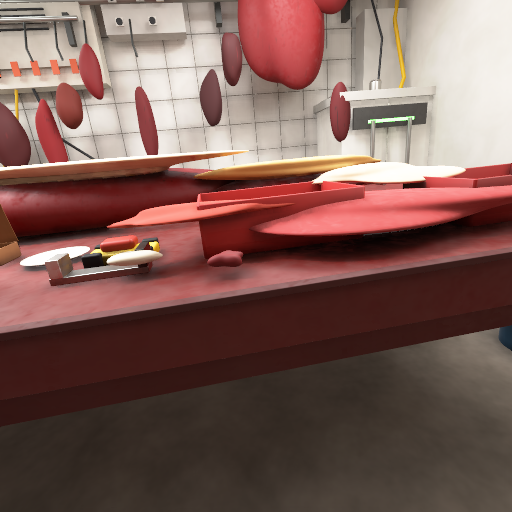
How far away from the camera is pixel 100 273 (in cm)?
67.8

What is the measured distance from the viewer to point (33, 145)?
3.13m

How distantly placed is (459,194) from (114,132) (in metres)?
3.47

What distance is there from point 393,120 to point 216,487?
10.736 feet

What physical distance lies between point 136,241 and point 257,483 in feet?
3.10

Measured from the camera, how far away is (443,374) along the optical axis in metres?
1.45

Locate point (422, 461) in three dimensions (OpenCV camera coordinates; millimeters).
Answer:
(604, 746, 1062)

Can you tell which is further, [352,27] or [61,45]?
[352,27]

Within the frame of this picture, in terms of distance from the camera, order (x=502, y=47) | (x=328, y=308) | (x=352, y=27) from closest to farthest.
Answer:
(x=328, y=308), (x=502, y=47), (x=352, y=27)

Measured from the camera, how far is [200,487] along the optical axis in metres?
1.05

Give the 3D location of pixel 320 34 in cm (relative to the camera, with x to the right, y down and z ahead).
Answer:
(60.4, -207.6, 274.4)

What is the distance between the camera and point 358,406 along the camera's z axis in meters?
1.31

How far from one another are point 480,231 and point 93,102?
3.65m

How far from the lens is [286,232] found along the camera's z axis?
66.7 cm

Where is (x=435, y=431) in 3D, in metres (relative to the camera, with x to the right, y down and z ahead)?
(0.716, 0.700, 1.168)

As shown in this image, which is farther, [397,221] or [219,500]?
[219,500]

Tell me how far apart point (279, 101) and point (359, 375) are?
310.1 cm

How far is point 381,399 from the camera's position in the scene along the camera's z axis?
4.397 ft

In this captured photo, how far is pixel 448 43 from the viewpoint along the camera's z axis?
274.8 centimetres

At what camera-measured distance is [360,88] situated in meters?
3.40

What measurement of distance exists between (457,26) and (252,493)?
3780 mm

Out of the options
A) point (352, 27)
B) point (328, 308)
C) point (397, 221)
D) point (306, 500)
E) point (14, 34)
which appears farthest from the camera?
point (352, 27)
